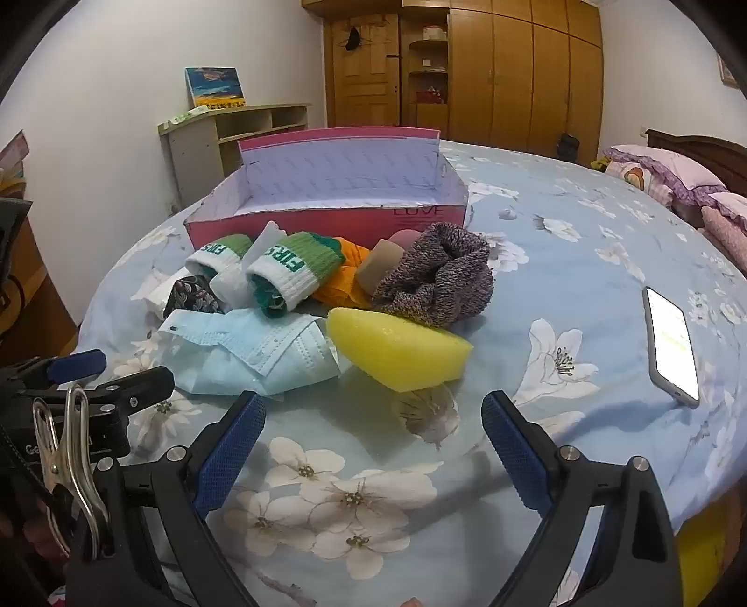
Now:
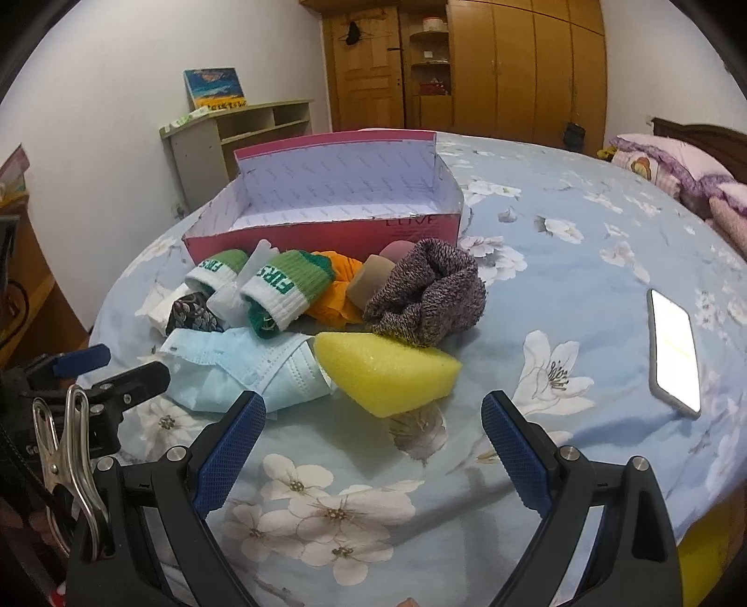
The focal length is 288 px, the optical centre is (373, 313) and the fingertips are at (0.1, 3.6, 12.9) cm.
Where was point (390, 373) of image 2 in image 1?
[410, 347]
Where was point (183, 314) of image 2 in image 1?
[184, 294]
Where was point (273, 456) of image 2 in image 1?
[280, 440]
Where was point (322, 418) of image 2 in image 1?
[329, 402]
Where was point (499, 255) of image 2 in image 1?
[501, 249]
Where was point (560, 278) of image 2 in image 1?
[560, 272]
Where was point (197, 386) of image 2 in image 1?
[197, 367]
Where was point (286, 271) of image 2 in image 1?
[296, 251]
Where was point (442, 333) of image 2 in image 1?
[455, 314]
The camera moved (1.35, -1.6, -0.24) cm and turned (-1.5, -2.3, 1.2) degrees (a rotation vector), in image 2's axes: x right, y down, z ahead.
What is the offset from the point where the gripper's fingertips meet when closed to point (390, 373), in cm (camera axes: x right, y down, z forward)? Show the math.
In image 1: (410, 347)
Lens distortion: small
Without the rotation = (410, 347) rotated by (1.5, 2.3, -1.2) degrees = (422, 339)
Disparity in y = 339 - 373 = -34 px
Pixels from centre = 339 - 313 = 26 px
Depth = (focal length * move down - pixels from centre * move ahead) / disparity = (288 * (-1.6) - 26 * (-0.24)) / (-34) = (-460.8 - (-6.24)) / (-34) = -454.56 / (-34) = 13.4 cm
Right of the camera = (x - centre x) * depth / focal length = (390 - 373) * 13.4 / 288 = 0.8 cm
Down from the camera = (y - centre y) * depth / focal length = (373 - 313) * 13.4 / 288 = 2.8 cm
Offset = (right, down, depth) - fingertips = (0.8, 2.8, 13.4) - (0.1, 3.6, 12.9) = (0.7, -0.8, 0.5) cm
Is that point where the fingertips would close? maybe
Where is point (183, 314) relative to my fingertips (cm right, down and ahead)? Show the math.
In image 1: (184, 294)
Lens distortion: too large to triangulate
Depth ~ 18.6 cm
Right of the camera ~ -14.6 cm
Down from the camera ~ 0.0 cm
Offset = (right, down, depth) - fingertips = (-14.6, 0.0, 18.6) - (0.1, 3.6, 12.9) = (-14.7, -3.6, 5.7) cm
Is that point where the fingertips would close? no
